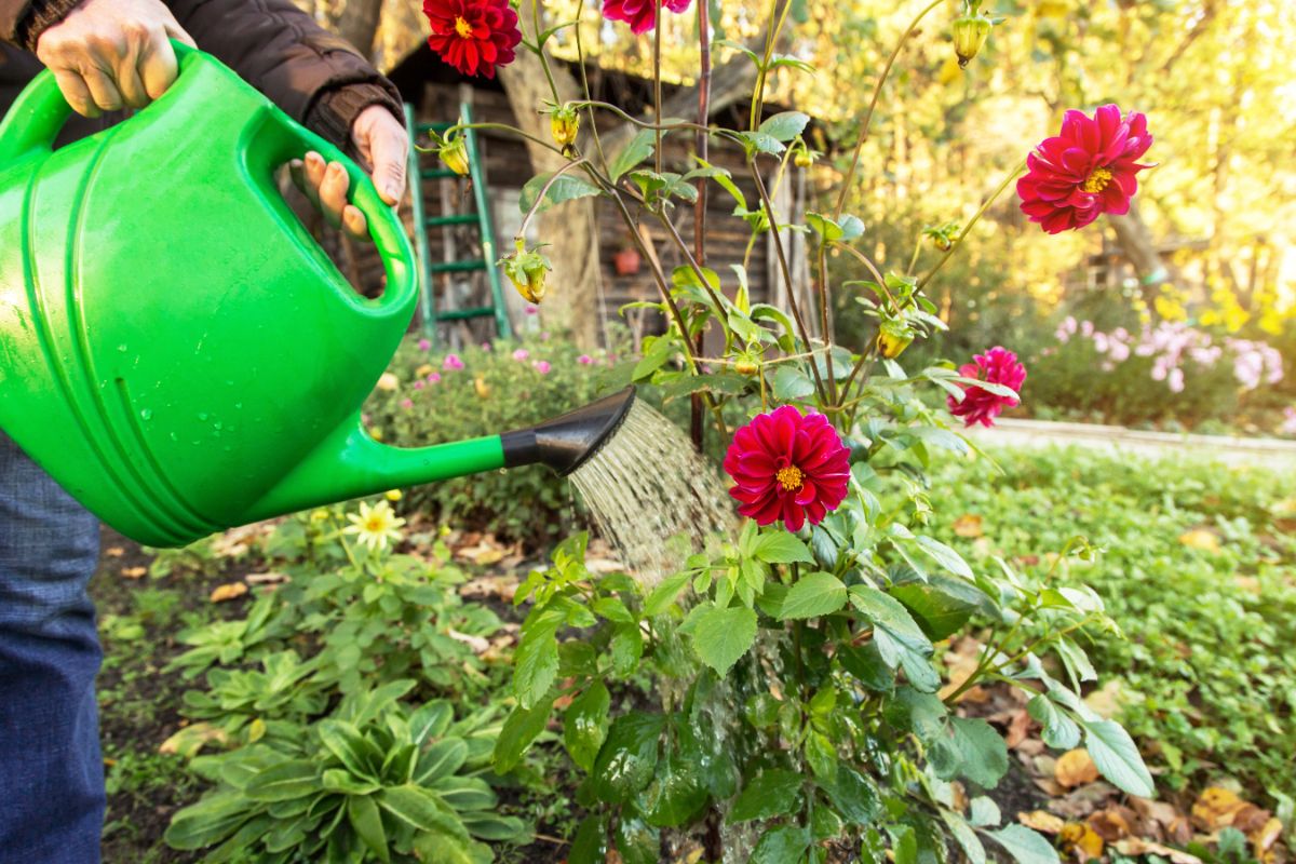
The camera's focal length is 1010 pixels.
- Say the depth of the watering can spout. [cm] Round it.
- About 75 cm.
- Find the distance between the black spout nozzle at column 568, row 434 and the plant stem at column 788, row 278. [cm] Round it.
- About 23 cm.
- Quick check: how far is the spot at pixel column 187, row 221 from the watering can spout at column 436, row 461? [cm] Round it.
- About 23 cm.
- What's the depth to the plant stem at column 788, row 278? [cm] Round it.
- About 82 cm.
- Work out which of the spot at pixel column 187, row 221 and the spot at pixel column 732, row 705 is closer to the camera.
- The spot at pixel column 187, row 221.
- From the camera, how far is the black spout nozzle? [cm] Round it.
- About 74 cm.
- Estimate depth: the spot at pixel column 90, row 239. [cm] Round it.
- About 66 cm.
